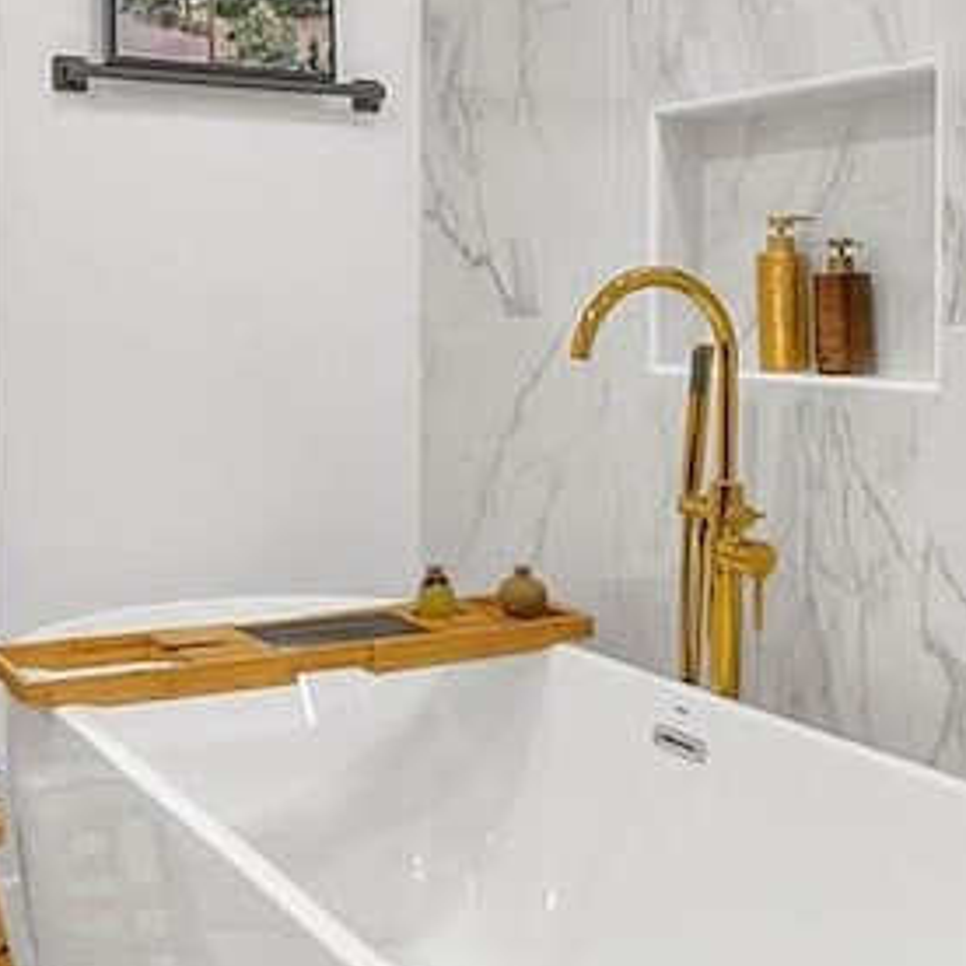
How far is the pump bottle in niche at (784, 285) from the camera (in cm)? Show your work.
Edge pixels: (782, 214), (785, 376)
Physical size ≈ 21.5 cm
Size in pixels = sqrt((785 - 782)^2 + (376 - 214)^2) = 162 px
Focal length ≈ 1600 px
Depth = focal length * physical size / size in pixels = 1600 * 21.5 / 162 = 212.3 cm
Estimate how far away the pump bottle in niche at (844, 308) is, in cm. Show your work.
Edge pixels: (843, 238), (846, 378)
Physical size ≈ 18.0 cm
Size in pixels = sqrt((846 - 843)^2 + (378 - 238)^2) = 140 px
Depth = focal length * physical size / size in pixels = 1600 * 18.0 / 140 = 205.7 cm
